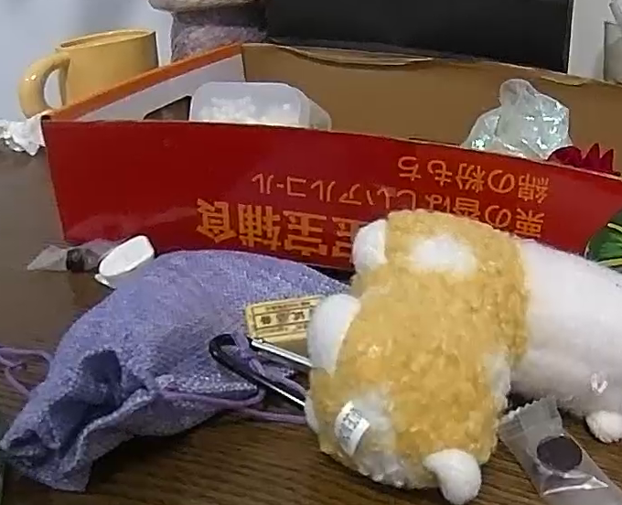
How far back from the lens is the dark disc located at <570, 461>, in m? The camera is 0.187m from the dark disc located at <570, 461>.
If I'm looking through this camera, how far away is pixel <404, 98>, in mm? I'd say 473mm.
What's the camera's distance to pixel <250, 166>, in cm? That's 28.5cm.
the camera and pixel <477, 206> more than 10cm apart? Yes.
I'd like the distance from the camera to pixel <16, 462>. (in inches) The camera is 7.5in from pixel <16, 462>.
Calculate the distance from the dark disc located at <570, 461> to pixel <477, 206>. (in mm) 110mm or so.
